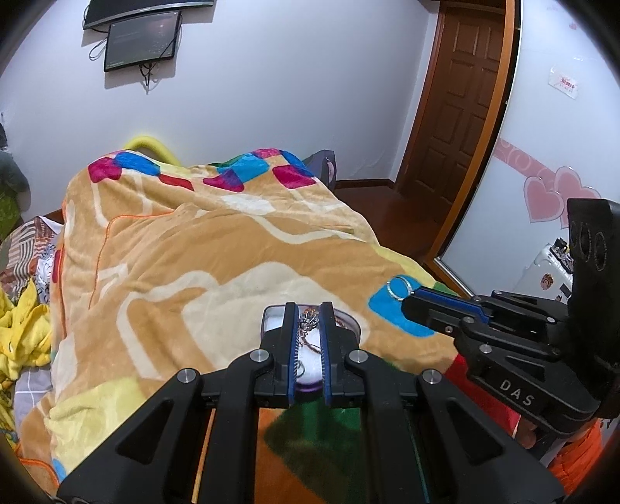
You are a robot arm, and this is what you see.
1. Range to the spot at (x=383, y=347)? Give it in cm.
~23.7 centimetres
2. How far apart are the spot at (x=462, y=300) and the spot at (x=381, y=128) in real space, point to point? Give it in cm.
~199.0 centimetres
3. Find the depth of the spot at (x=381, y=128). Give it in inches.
~68.8 inches
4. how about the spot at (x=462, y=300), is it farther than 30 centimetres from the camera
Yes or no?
No
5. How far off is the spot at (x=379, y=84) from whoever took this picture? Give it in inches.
~57.0 inches
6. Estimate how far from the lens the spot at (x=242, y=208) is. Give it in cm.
~55.7 centimetres
